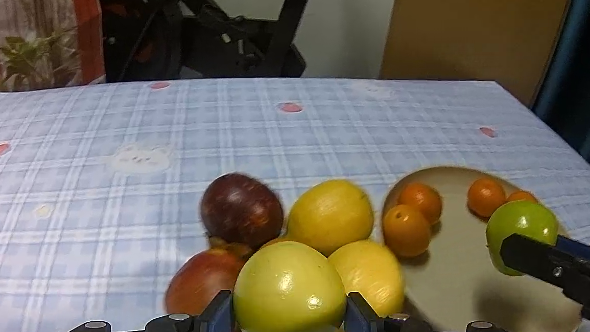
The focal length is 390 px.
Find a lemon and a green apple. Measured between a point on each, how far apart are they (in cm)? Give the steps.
Lemon: pixel (332, 215), depth ≈ 25.5 cm
Green apple: pixel (289, 293), depth ≈ 13.3 cm
Gap in the image plane ≈ 3.9 cm
Depth gap = 25.5 − 13.3 = 12.2 cm
Distance = √(gap in the image plane² + depth gap²) = √(3.9² + 12.2²) = 12.8 cm
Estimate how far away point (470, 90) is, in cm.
57.2
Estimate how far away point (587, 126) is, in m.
0.54
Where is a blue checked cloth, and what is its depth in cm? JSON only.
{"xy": [51, 215], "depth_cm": 29.3}
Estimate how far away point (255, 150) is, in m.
0.38
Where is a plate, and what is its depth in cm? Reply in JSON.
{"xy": [454, 287], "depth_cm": 27.2}
